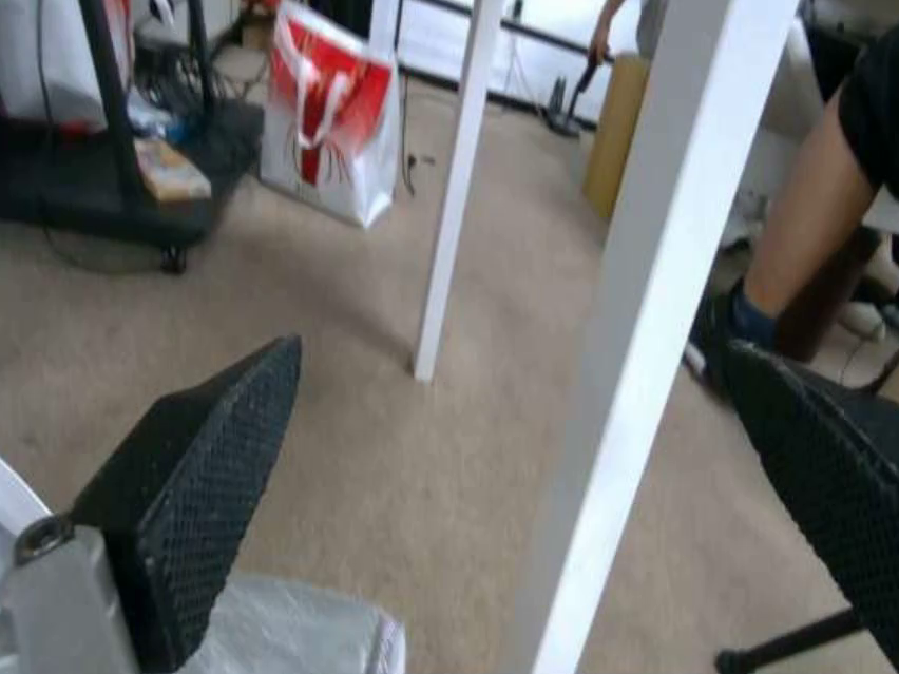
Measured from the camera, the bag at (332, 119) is 114.6 centimetres away.
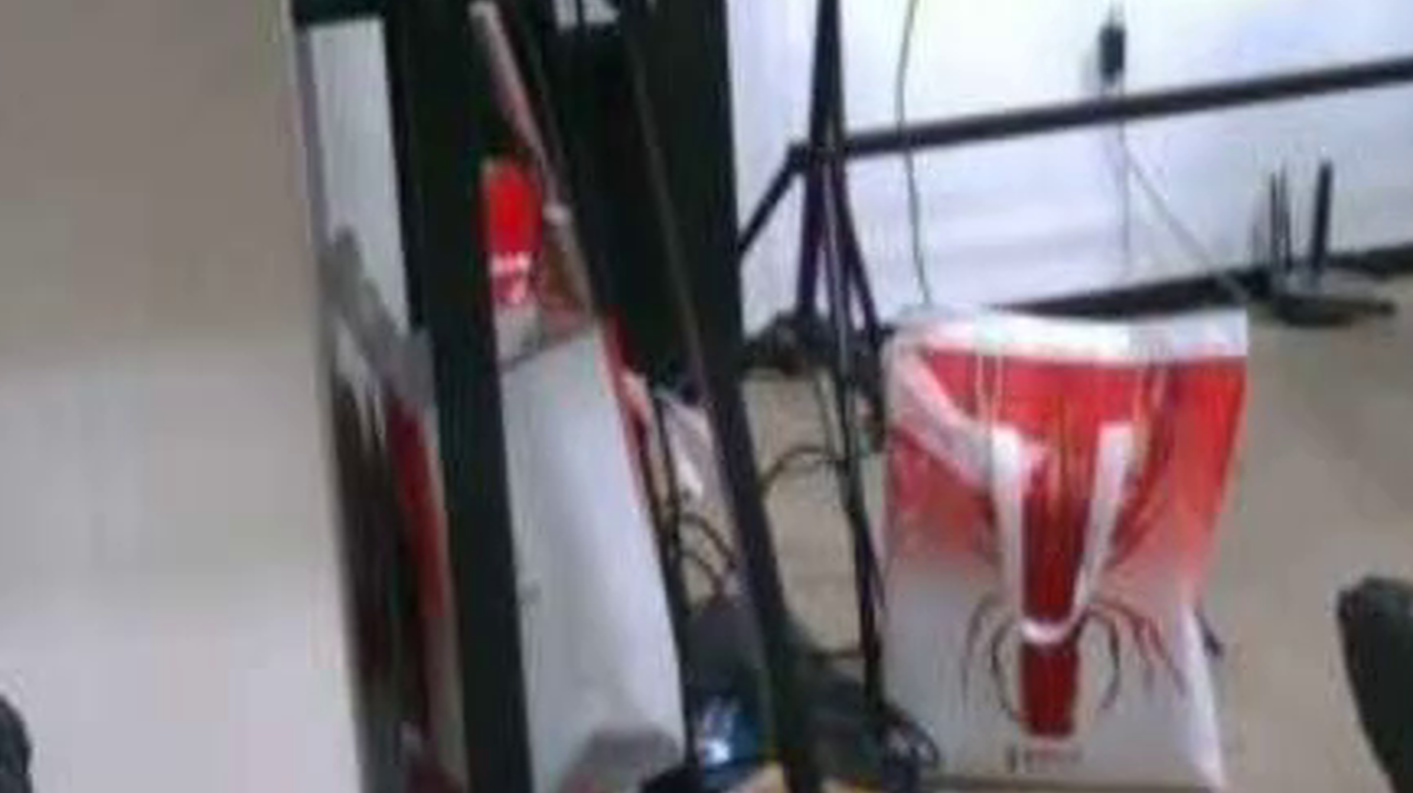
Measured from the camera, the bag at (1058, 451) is 132.9 centimetres away.
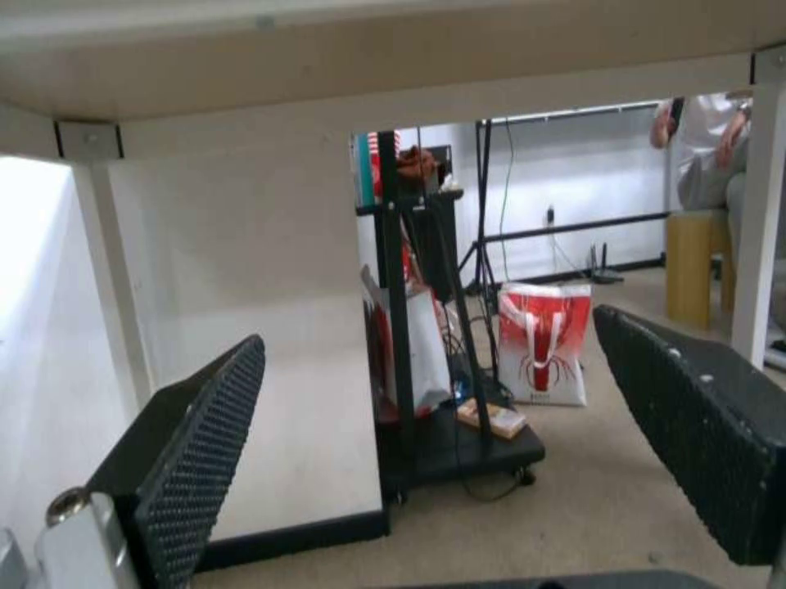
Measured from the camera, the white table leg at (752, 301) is 82.2 centimetres away.
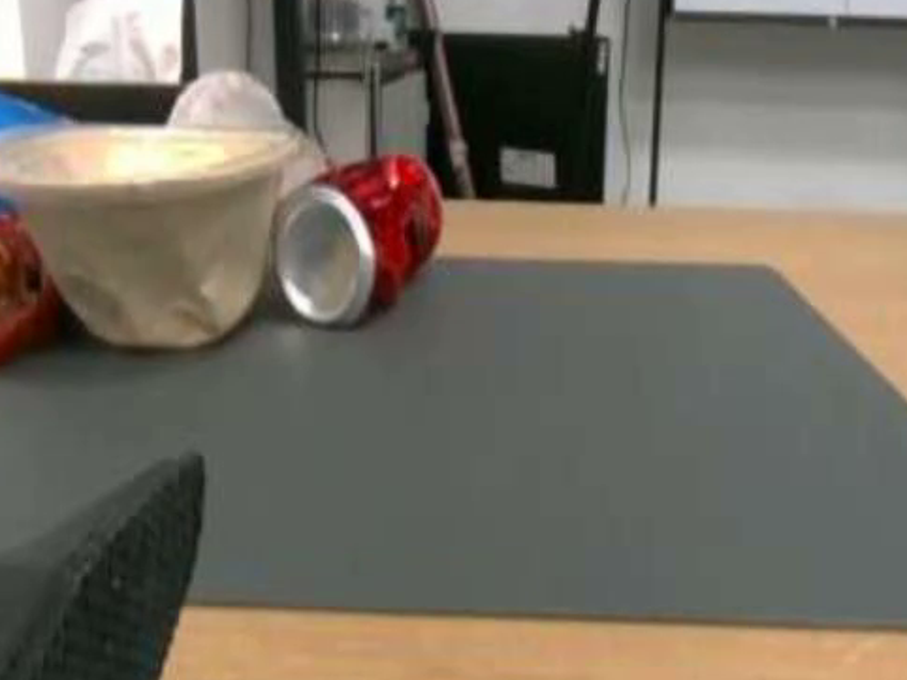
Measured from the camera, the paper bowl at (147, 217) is 37.1 centimetres away.
